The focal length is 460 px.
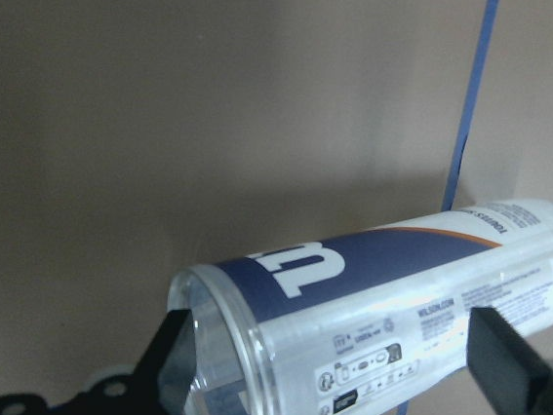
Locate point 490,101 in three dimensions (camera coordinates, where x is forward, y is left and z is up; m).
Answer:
(0.261, -0.125, 0.062)

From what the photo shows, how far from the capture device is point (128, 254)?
6.80 inches

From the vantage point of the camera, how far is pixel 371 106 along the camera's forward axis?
21.4 cm

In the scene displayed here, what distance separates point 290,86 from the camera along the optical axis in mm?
188

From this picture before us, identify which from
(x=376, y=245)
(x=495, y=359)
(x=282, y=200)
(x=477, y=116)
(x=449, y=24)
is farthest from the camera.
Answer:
(x=477, y=116)

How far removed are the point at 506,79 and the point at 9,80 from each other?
0.251 metres

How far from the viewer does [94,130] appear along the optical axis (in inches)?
6.07

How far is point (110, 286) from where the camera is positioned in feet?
0.566

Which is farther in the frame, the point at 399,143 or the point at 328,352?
the point at 399,143

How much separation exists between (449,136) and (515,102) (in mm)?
62

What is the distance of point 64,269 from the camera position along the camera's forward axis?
0.162 meters

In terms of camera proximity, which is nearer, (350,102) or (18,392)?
(18,392)

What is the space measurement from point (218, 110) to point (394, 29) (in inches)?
3.74

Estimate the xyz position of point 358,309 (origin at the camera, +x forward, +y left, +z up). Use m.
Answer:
(0.150, -0.027, -0.034)

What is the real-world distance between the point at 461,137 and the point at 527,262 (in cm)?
8.7

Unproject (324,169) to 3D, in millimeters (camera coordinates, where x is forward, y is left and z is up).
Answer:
(210, -22, 17)

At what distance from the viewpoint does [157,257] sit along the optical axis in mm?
179

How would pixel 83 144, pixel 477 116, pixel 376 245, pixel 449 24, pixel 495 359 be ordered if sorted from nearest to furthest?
pixel 495 359 → pixel 83 144 → pixel 376 245 → pixel 449 24 → pixel 477 116

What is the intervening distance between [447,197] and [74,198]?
20.0 centimetres

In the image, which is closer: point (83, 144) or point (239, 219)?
point (83, 144)

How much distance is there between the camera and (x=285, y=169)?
0.199 m

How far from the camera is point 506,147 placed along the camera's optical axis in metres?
0.283

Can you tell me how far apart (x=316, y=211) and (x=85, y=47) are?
0.385 ft
